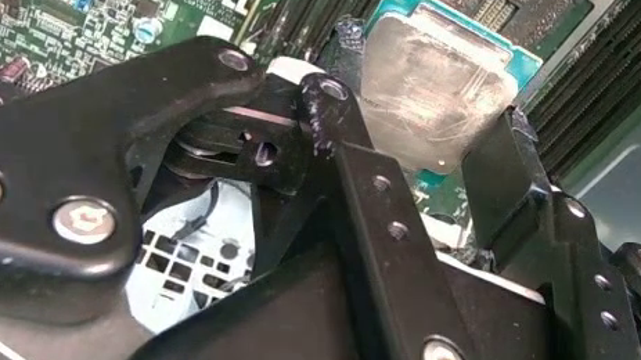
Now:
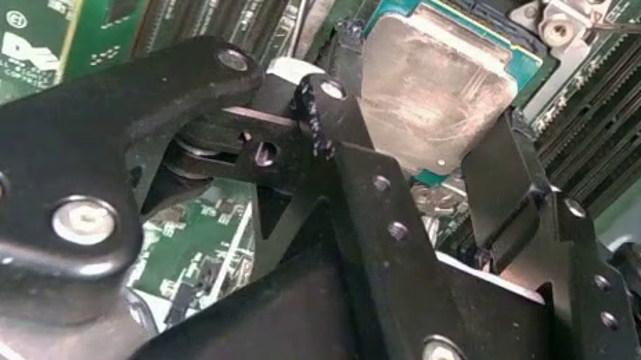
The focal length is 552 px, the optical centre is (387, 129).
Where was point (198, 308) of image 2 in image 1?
hidden
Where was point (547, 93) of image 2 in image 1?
[581, 31]
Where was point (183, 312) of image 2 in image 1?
hidden
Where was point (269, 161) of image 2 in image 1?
on the gripper
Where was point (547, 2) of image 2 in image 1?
out of view
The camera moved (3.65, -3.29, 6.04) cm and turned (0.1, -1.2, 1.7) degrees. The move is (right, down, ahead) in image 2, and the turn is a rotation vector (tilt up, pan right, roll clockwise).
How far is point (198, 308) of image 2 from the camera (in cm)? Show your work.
Same point in image 1: hidden, so can't triangulate
Depth ≈ 22.8 cm
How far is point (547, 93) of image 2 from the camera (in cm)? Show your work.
Same point in image 1: (581, 31)
Lens distortion: small
Corrected for the turn = (581, 31) rotated by (-0.1, 1.2, -1.7) degrees = (591, 25)
Parallax in y = 25 − 93 = -68 px
Pixels from centre = 25 − 129 = -104 px
Depth = (focal length × move down − pixels from centre × move ahead) / parallax = (552 × (-3.29) − (-104) × 6.04) / (-68) = (-1816.08 − (-628.16)) / (-68) = -1187.92 / (-68) = 17.5 cm
